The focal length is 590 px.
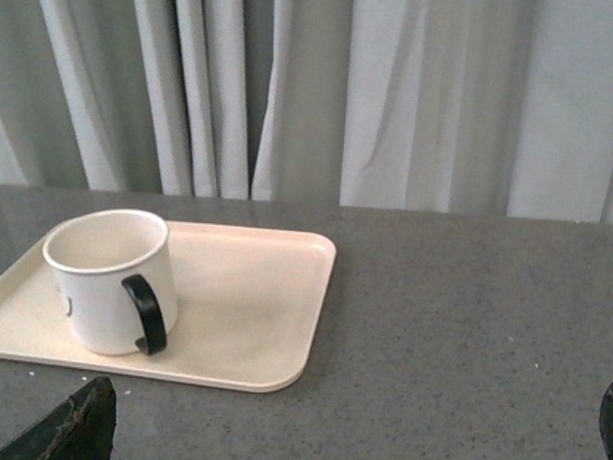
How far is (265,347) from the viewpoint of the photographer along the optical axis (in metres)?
0.468

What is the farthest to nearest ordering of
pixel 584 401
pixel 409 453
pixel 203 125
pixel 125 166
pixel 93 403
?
1. pixel 125 166
2. pixel 203 125
3. pixel 584 401
4. pixel 409 453
5. pixel 93 403

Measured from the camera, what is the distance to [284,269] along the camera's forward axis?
0.571 metres

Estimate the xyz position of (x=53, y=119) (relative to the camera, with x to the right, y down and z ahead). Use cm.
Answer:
(-31.4, -13.6, 73.6)

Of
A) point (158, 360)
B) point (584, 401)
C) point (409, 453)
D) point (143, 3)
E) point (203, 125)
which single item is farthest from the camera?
point (203, 125)

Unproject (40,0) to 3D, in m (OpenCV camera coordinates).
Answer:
(-0.279, -0.240, 0.626)

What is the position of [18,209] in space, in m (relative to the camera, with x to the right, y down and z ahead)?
(-0.344, -0.024, 0.701)

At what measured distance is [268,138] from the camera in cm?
65.5

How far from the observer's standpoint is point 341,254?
0.598 meters

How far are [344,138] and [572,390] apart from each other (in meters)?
0.340

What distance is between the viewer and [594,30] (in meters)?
0.527

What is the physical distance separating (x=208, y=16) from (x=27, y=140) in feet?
0.991

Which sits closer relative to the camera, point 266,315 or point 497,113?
point 266,315

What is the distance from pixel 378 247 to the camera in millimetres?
609

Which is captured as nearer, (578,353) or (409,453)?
(409,453)

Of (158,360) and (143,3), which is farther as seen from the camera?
(143,3)

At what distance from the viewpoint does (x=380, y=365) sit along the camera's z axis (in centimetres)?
45.0

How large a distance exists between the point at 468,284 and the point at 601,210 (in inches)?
7.72

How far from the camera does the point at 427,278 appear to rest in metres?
0.556

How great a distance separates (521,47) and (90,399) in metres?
0.586

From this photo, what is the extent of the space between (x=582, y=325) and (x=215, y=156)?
43.5 cm

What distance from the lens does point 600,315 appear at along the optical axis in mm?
501

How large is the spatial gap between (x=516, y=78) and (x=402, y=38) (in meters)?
0.134
